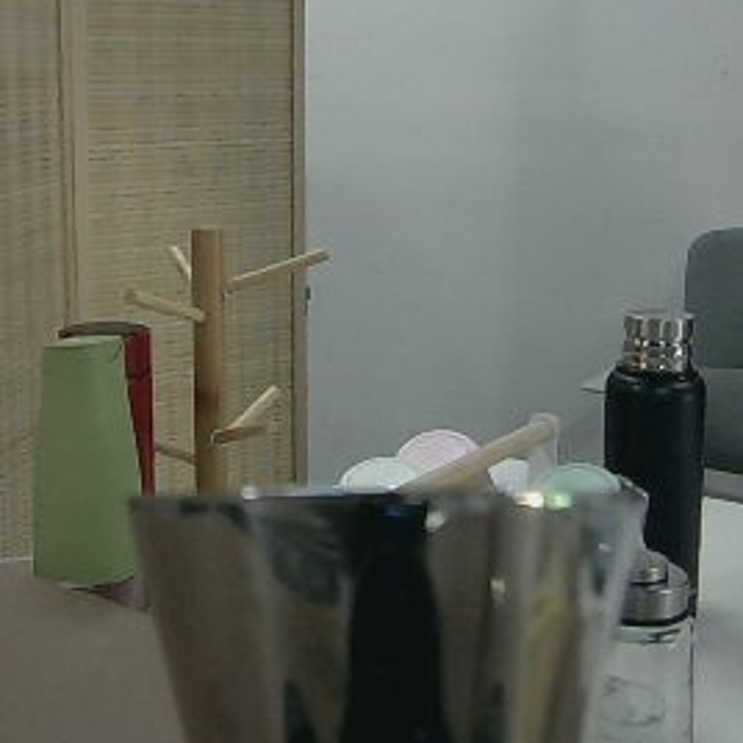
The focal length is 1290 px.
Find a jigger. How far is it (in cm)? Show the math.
Pixel: (386, 655)
Opposite edges: (178, 704), (586, 704)
Size in pixels = 586 - 178 = 408 px
Real size ≈ 5.6 cm
Distance = focal length × real size / size in pixels = 1290 × 5.6 / 408 = 17.7 cm
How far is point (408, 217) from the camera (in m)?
2.777
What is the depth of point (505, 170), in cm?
263.1
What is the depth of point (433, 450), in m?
0.807
